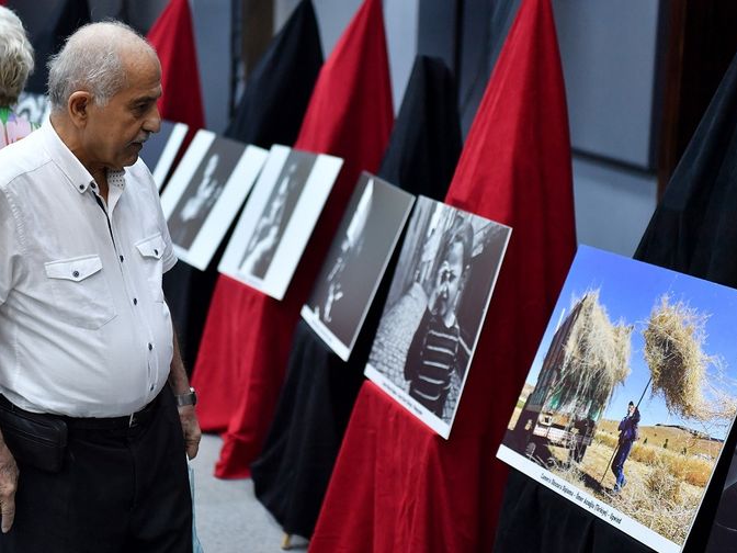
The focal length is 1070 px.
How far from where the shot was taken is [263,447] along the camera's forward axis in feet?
12.6

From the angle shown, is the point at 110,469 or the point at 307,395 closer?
the point at 110,469

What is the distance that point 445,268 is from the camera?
2.73m

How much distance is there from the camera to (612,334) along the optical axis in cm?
213

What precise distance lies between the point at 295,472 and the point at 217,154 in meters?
1.79

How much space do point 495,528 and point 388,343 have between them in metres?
0.57

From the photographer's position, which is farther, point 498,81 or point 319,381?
point 319,381

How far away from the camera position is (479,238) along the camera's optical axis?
2609mm

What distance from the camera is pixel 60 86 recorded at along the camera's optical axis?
1.89 meters

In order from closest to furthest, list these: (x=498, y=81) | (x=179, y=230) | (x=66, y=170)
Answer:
1. (x=66, y=170)
2. (x=498, y=81)
3. (x=179, y=230)

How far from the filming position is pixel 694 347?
193 centimetres

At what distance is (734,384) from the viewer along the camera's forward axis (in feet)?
6.04

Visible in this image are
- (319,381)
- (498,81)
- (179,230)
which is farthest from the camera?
(179,230)

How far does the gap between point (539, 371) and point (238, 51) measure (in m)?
5.59

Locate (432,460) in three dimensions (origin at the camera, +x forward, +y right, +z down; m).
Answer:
(2.60, 0.16, 0.45)

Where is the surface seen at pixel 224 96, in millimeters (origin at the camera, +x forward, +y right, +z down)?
(7521, -1019, -1274)

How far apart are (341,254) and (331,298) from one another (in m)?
0.17

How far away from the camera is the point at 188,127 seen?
5.22 m

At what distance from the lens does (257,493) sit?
12.6 ft

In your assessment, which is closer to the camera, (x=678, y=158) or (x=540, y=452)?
(x=540, y=452)

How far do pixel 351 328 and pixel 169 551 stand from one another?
1.17 m

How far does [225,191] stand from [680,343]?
9.36ft

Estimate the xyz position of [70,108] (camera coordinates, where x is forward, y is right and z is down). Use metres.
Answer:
(1.88, -0.53, -0.30)
